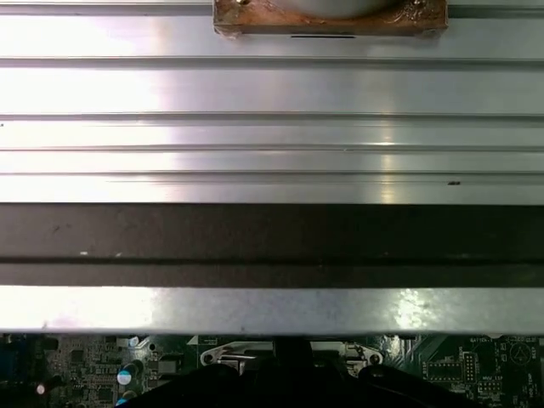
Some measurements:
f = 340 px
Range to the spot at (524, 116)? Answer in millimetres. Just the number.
231
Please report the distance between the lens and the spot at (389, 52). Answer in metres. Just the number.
0.231
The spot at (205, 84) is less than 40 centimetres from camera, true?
Yes.
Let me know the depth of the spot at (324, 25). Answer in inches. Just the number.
8.8
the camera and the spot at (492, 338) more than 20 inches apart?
No.
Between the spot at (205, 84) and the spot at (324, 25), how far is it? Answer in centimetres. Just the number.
8.9
